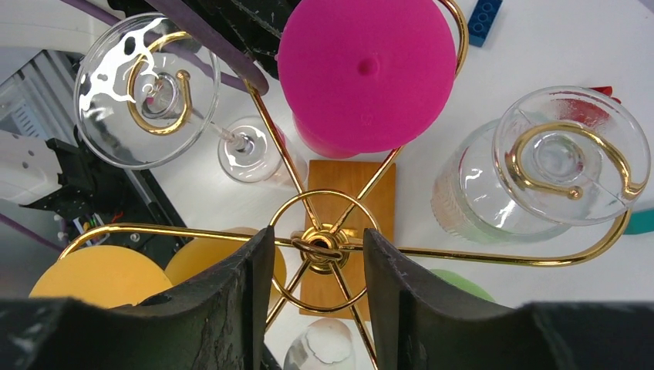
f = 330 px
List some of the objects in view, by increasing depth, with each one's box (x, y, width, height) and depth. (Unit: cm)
pink silicone cup: [278, 0, 178, 153]; 13.9 cm
brown wooden block: [300, 160, 96, 161]; 46.2 cm

